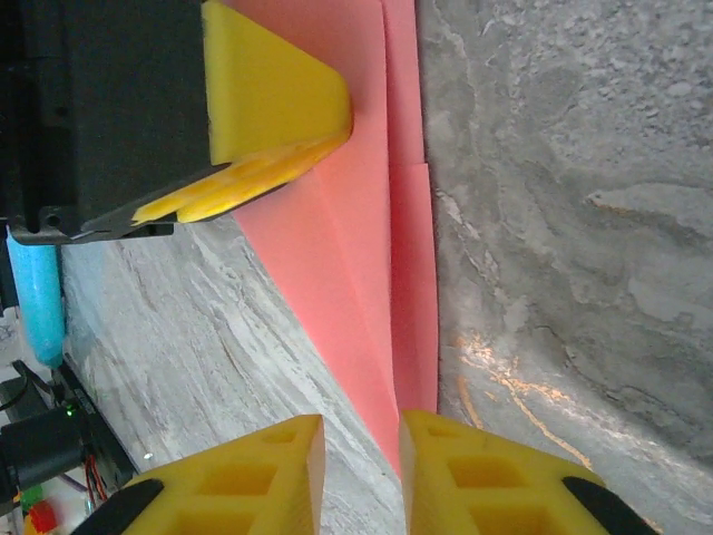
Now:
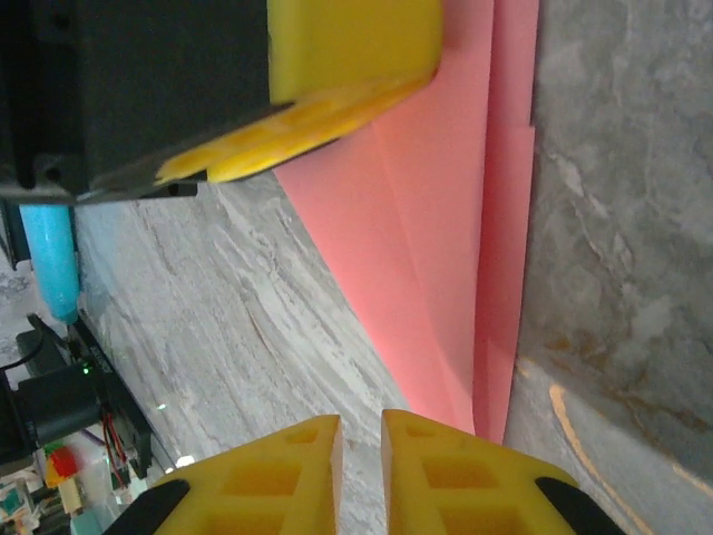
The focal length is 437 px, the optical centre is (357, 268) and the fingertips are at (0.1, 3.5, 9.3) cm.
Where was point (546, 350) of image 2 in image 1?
[449, 348]
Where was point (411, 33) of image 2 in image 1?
[324, 107]
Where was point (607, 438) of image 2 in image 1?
[498, 416]
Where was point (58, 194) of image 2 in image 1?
[57, 236]
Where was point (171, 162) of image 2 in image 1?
[143, 208]
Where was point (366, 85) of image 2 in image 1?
[286, 147]
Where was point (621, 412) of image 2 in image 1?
[505, 393]
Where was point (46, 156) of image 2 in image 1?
[48, 208]
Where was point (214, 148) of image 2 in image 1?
[176, 197]
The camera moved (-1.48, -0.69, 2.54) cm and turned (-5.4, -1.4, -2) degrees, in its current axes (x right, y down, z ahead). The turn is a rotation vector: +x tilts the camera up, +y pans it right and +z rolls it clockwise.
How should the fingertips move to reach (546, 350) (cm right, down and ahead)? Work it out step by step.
In image 1: (449, 348)
Lens distortion: small
With the camera's turn undone = (449, 348) rotated by (5.4, 1.4, 2) degrees = (457, 310)
Shift in x = 457 − 546 = -89 px
Pixels from centre = 457 − 357 = 100 px
Depth = (focal length × move right − pixels from centre × move ahead) ÷ shift = (437 × (-1.48) − 100 × 2.54) ÷ (-89) = (-646.76 − 254) ÷ (-89) = -900.76 ÷ (-89) = 10.1 cm
Right of the camera = (x − centre x) × depth ÷ focal length = (546 − 357) × 10.1 ÷ 437 = 4.4 cm
Down from the camera = (y − centre y) × depth ÷ focal length = (350 − 268) × 10.1 ÷ 437 = 1.9 cm
From the fingertips = (right, down, depth) − fingertips = (4.4, 1.9, 10.1) − (0.1, 3.5, 9.3) = (4.3, -1.6, 0.8) cm
Would closing now pinch that exact spot? maybe
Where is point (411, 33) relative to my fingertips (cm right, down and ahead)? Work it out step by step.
In image 1: (324, 107)
Lens distortion: small
With the camera's turn undone = (324, 107) rotated by (5.4, 1.4, 2) degrees = (340, 58)
Shift in x = 340 − 411 = -71 px
Pixels from centre = 340 − 357 = -17 px
Depth = (focal length × move right − pixels from centre × move ahead) ÷ shift = (437 × (-1.48) − (-17) × 2.54) ÷ (-71) = (-646.76 − (-43.18)) ÷ (-71) = -603.58 ÷ (-71) = 8.5 cm
Right of the camera = (x − centre x) × depth ÷ focal length = (411 − 357) × 8.5 ÷ 437 = 1.1 cm
Down from the camera = (y − centre y) × depth ÷ focal length = (33 − 268) × 8.5 ÷ 437 = -4.6 cm
From the fingertips = (right, down, depth) − fingertips = (1.1, -4.6, 8.5) − (0.1, 3.5, 9.3) = (1.0, -8.1, -0.8) cm
Would closing now pinch that exact spot? no
